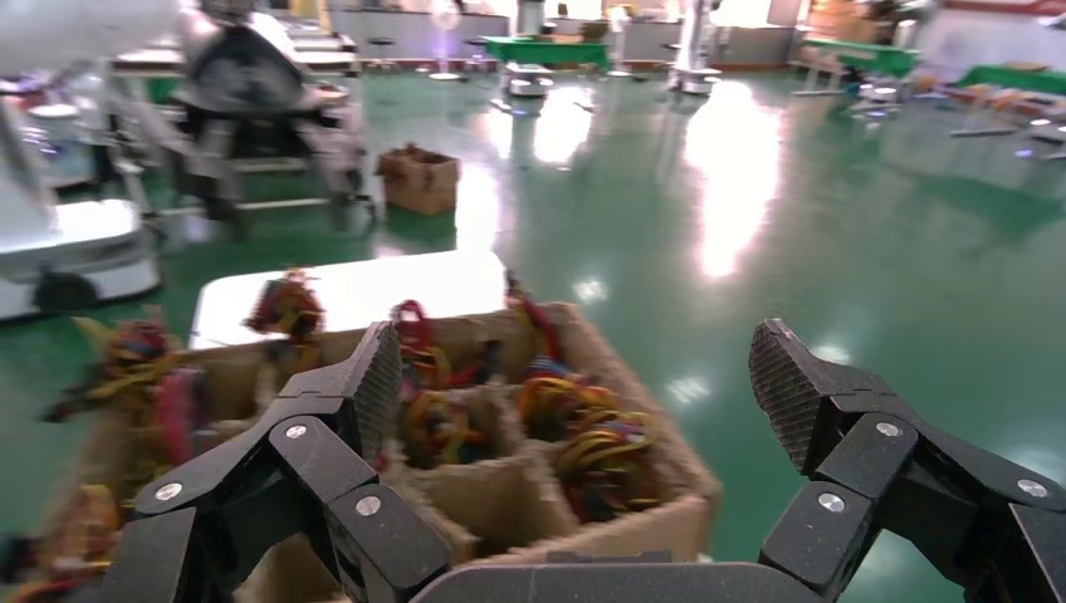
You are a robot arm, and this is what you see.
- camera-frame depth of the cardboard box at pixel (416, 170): 9 feet.
